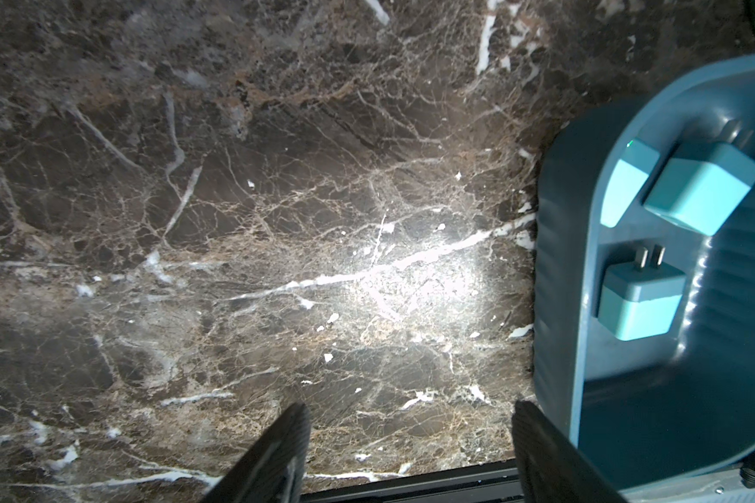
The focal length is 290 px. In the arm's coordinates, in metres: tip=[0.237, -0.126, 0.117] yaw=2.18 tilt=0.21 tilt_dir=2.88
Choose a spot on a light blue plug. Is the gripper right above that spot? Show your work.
Light blue plug: pixel (707, 178)
Where the gripper would land: (382, 280)
Gap right in the image ≈ 0.190 m
Gap up in the image ≈ 0.060 m
Image right, in the arm's axes = (cos(yaw), sin(yaw)) = (cos(2.18), sin(2.18)) = (-0.572, 0.820)
Image up, in the arm's axes = (-sin(yaw), cos(yaw)) = (-0.820, -0.572)
Move = gap right × image right + gap up × image up = 0.190 × (-0.572, 0.820) + 0.060 × (-0.820, -0.572) = (-0.158, 0.121) m
Target = tip + move = (0.237, -0.126) + (-0.158, 0.121) = (0.079, -0.005) m
Distance to move = √((-0.158)² + 0.121²) = 0.199 m
Lined up (within 0.02 m)? 0.199 ≥ 0.02, so no
